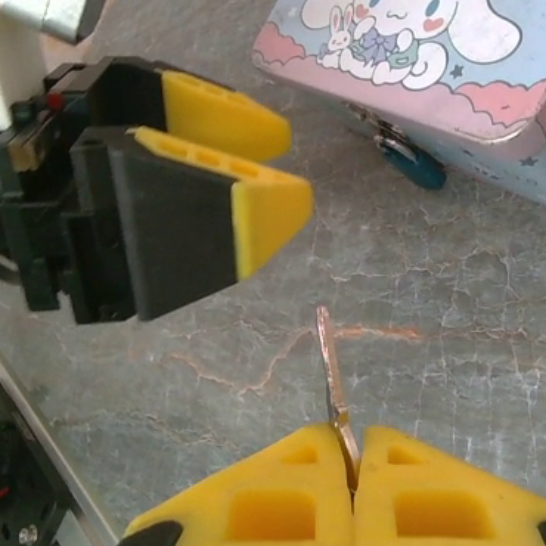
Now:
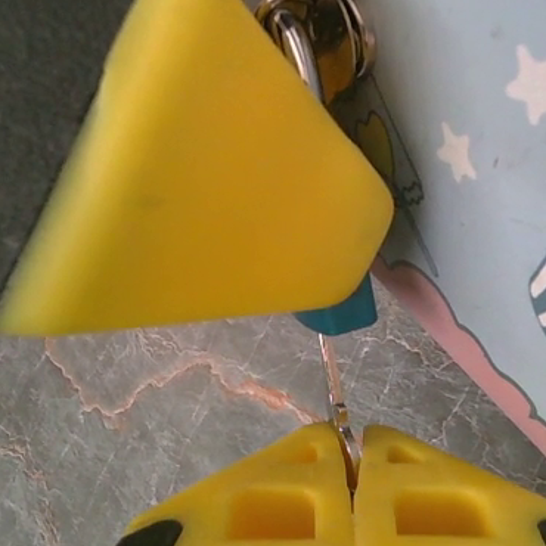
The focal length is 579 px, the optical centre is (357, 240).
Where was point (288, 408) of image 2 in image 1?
[366, 331]
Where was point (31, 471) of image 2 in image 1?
[222, 443]
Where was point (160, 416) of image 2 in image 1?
[290, 372]
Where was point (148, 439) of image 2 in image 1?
[289, 388]
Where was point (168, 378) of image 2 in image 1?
[287, 350]
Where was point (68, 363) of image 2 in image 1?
[218, 373]
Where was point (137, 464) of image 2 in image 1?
[288, 404]
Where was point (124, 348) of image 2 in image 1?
[252, 348]
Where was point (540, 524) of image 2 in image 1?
on the gripper
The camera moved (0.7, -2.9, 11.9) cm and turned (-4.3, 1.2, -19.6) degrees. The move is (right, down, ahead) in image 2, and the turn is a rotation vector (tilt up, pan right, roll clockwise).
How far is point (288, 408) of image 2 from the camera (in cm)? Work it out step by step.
Same point in image 1: (366, 331)
Lens distortion: small
Without the rotation = (366, 331) rotated by (4.3, -1.2, 19.6) degrees = (331, 283)
Parallax in y = 283 - 408 = -125 px
Pixels from centre = 283 - 240 = 43 px
Depth = (focal length · move down - pixels from centre · move ahead) / parallax = (579 · (-2.9) - 43 · 11.9) / (-125) = (-1679.1 - 511.7) / (-125) = -2190.8 / (-125) = 17.5 cm
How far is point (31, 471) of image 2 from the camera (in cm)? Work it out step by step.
Same point in image 1: (222, 443)
Lens distortion: small
Without the rotation = (222, 443) rotated by (4.3, -1.2, 19.6) degrees = (160, 340)
Parallax in y = 340 - 471 = -131 px
Pixels from centre = 340 - 240 = 100 px
Depth = (focal length · move down - pixels from centre · move ahead) / parallax = (579 · (-2.9) - 100 · 11.9) / (-131) = (-1679.1 - 1190) / (-131) = -2869.1 / (-131) = 21.9 cm
